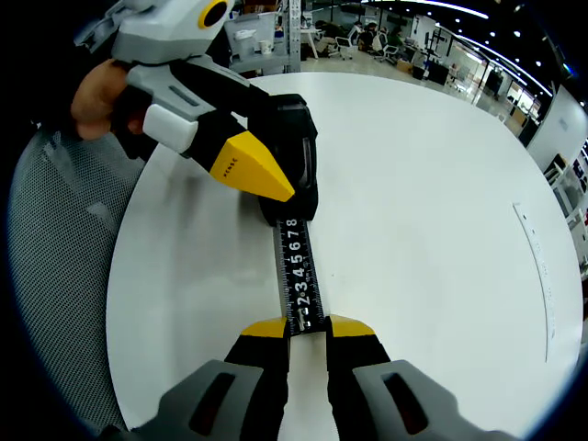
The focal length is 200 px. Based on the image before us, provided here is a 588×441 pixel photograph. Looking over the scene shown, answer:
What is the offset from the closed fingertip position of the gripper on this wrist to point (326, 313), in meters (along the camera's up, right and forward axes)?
(0.000, 0.014, 0.001)

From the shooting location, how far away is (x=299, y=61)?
0.67m

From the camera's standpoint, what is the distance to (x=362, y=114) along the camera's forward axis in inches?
10.17

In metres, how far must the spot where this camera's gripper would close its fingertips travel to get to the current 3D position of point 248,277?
0.05

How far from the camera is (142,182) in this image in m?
0.20

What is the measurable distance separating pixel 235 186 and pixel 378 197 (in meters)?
0.13

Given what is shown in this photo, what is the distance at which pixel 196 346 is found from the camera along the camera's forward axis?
111 mm

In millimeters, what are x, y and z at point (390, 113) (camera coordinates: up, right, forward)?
(192, 151, 267)

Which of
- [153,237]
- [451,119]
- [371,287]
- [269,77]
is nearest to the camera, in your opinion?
[371,287]

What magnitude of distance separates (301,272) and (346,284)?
1.46 inches

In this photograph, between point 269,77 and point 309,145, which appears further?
point 269,77

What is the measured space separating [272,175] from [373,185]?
119mm

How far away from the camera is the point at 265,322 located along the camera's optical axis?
94mm

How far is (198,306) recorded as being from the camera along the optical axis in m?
0.13

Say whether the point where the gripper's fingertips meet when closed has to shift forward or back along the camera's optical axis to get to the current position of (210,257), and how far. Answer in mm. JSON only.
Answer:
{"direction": "forward", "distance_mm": 23}

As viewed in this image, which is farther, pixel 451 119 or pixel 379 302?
pixel 451 119

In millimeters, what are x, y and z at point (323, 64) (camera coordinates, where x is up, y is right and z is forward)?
(2816, 394, 2527)

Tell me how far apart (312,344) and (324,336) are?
10 millimetres

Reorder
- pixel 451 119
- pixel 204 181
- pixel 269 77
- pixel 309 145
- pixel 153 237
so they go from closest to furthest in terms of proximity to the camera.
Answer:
pixel 309 145
pixel 153 237
pixel 204 181
pixel 451 119
pixel 269 77

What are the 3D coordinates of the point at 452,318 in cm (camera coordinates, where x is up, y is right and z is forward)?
(-7.9, 13.0, 11.5)

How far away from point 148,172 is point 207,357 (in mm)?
251

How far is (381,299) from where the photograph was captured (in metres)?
0.13

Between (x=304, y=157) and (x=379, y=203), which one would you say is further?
(x=379, y=203)

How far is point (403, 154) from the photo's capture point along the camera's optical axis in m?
0.21

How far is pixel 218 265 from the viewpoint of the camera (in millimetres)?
144

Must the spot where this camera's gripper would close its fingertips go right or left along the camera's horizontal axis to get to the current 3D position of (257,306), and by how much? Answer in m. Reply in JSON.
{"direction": "left", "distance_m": 0.035}

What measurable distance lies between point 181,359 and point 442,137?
1.462 ft
